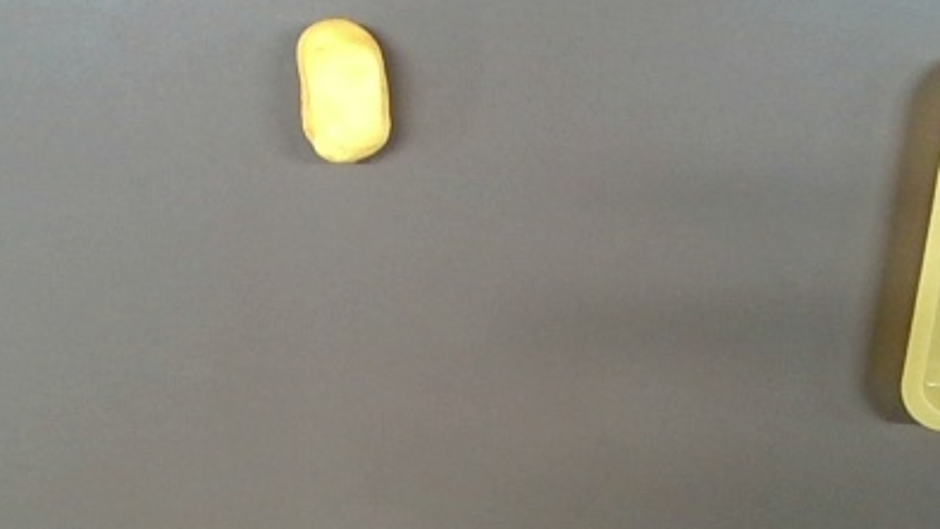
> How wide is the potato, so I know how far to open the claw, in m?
0.058 metres.
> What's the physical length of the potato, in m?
0.089 metres.
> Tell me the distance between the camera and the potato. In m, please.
0.569 metres.
